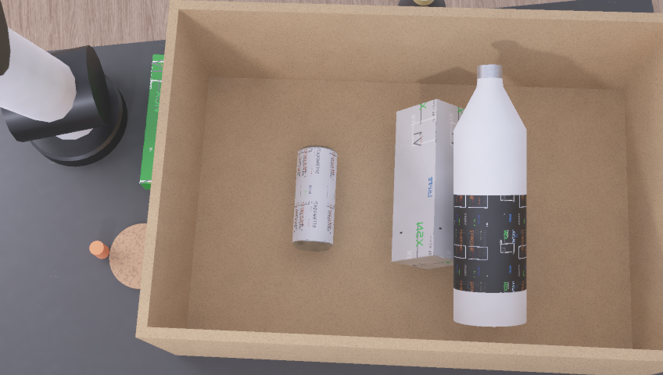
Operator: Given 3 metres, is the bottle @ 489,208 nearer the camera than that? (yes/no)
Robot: Yes
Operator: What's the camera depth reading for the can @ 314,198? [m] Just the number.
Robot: 1.23
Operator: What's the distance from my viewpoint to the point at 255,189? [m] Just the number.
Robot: 1.29
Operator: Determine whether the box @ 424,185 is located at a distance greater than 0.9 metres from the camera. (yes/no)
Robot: Yes
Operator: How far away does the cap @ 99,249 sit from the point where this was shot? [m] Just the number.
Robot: 1.25
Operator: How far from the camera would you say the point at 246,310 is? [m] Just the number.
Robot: 1.25
